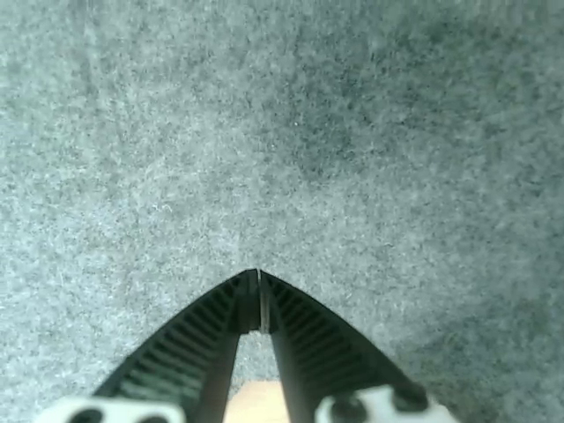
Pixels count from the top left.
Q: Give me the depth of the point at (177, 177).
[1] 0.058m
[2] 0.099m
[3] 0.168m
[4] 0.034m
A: 3
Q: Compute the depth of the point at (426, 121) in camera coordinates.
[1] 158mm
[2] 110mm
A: 1
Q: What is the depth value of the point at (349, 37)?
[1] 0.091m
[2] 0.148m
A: 2
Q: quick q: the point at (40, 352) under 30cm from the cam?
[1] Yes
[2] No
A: 1
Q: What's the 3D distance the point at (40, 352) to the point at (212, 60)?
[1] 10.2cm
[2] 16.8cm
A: 2
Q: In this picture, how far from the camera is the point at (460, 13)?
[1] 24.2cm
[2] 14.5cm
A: 2
